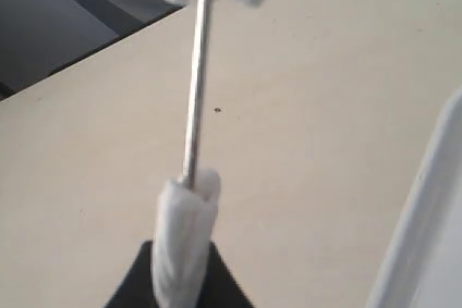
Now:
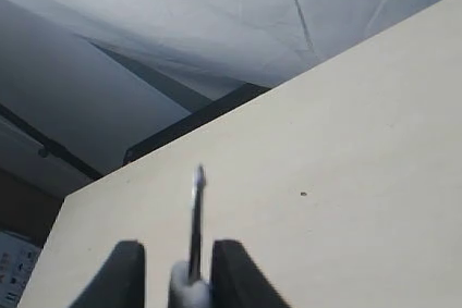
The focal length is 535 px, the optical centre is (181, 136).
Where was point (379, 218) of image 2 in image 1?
[294, 135]
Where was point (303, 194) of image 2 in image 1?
[217, 110]
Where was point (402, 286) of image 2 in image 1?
[310, 205]
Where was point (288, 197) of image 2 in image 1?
[204, 114]
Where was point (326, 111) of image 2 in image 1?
[250, 24]
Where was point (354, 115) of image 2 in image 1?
[278, 28]
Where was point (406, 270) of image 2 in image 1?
[316, 188]
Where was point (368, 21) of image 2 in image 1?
out of view
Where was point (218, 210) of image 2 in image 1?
[130, 128]
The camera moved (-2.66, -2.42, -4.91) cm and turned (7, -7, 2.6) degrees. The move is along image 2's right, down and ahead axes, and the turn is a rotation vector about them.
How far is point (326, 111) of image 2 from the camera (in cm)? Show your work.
Match in image 1: (250, 24)
Lens distortion: small
Corrected for the turn = (250, 24) rotated by (-7, 7, -2.6) degrees = (312, 85)
Disparity in y = 85 - 111 = -26 px
Pixels from centre = 85 - 136 = -51 px
Depth = (focal length * move down - pixels from centre * move ahead) / disparity = (535 * (-2.42) - (-51) * (-4.91)) / (-26) = (-1294.7 - 250.41) / (-26) = -1545.11 / (-26) = 59.4 cm
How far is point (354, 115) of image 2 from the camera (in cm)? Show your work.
Match in image 1: (278, 28)
Lens distortion: small
Corrected for the turn = (278, 28) rotated by (-7, 7, -2.6) degrees = (341, 87)
Disparity in y = 87 - 115 = -28 px
Pixels from centre = 87 - 136 = -49 px
Depth = (focal length * move down - pixels from centre * move ahead) / disparity = (535 * (-2.42) - (-49) * (-4.91)) / (-28) = (-1294.7 - 240.59) / (-28) = -1535.29 / (-28) = 54.8 cm
